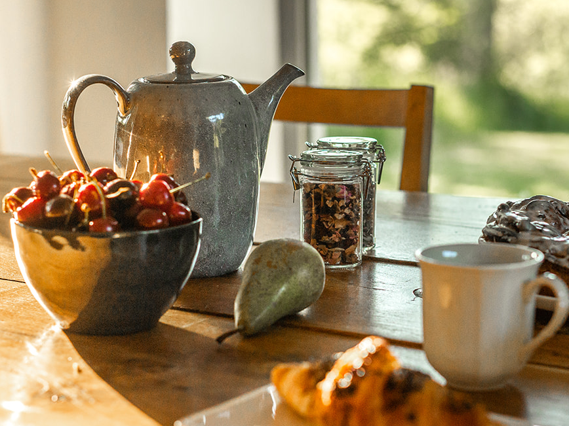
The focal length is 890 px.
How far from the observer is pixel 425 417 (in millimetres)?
525

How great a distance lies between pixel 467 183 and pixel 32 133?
2.29 metres

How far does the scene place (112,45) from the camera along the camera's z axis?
8.51 feet

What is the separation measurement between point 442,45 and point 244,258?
12.2 ft

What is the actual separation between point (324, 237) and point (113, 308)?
0.94 feet

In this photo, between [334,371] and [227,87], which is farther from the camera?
[227,87]

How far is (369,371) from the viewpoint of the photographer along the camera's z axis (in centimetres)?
55

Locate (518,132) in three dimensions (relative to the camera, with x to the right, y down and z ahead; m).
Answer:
(1.19, -0.41, 4.42)

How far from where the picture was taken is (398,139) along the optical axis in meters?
4.66

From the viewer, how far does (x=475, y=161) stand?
173 inches

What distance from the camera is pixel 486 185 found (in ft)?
14.1

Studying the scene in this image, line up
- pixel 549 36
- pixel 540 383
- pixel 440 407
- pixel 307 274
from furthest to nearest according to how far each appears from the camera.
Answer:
pixel 549 36 > pixel 307 274 > pixel 540 383 > pixel 440 407

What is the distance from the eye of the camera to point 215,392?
643 millimetres

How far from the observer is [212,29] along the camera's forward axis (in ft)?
8.56

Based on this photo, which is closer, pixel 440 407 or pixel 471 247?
pixel 440 407

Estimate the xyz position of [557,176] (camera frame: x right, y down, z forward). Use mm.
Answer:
(1337, -179, 4237)

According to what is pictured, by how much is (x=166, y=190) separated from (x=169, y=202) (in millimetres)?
10

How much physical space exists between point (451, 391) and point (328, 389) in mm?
77

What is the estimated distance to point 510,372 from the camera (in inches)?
24.6

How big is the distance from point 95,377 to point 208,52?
2014mm

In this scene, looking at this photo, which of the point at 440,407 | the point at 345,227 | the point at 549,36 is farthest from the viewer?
the point at 549,36

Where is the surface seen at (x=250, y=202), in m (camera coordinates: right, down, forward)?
(-0.04, -0.01, 0.94)

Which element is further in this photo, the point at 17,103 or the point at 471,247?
the point at 17,103
